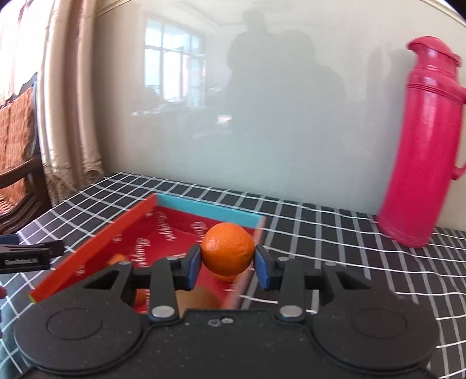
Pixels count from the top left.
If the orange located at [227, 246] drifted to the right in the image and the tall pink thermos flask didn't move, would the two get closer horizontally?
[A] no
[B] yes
[B] yes
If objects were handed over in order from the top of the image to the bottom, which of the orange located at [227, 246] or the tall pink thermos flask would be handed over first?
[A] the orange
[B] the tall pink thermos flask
[B] the tall pink thermos flask
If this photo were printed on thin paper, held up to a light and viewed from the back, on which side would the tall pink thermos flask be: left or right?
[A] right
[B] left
[B] left
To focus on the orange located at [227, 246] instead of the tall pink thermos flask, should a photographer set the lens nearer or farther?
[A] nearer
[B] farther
[A] nearer
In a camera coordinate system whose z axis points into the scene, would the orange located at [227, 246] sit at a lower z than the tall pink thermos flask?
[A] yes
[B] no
[A] yes
